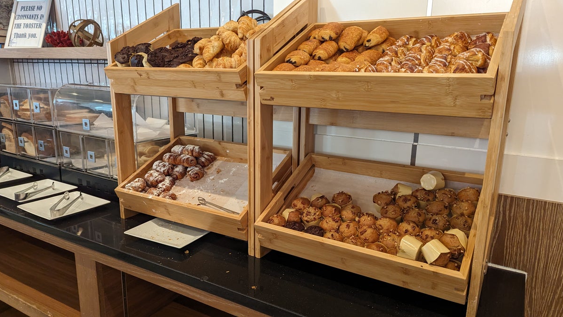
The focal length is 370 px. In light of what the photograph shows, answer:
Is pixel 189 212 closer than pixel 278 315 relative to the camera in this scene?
No

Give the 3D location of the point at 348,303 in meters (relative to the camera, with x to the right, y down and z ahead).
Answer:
(0.21, 0.46, 1.19)

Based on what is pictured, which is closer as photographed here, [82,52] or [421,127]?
[421,127]

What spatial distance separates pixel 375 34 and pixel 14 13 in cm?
323

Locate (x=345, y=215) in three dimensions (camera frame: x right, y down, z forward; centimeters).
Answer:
(24, 21, 138)

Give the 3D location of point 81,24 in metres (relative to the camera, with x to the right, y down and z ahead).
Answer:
(-1.33, -0.89, 2.48)

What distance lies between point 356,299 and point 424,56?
0.80 m

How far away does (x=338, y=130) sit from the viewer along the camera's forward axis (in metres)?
1.73

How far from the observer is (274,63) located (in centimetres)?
131

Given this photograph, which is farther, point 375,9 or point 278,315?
point 375,9

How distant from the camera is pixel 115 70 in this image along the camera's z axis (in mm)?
1570

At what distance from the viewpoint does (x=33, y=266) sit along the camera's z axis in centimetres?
232

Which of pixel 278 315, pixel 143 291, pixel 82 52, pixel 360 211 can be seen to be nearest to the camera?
pixel 278 315

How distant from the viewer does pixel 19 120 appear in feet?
8.96

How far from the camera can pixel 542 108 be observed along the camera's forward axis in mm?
1419

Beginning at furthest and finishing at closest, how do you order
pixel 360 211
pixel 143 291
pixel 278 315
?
1. pixel 143 291
2. pixel 360 211
3. pixel 278 315

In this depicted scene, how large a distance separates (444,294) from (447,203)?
0.37 metres

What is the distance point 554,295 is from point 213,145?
168 cm

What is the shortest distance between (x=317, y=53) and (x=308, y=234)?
648 millimetres

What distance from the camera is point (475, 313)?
110 centimetres

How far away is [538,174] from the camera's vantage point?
4.77 feet

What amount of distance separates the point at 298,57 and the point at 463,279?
865 mm

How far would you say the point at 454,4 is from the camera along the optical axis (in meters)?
1.43
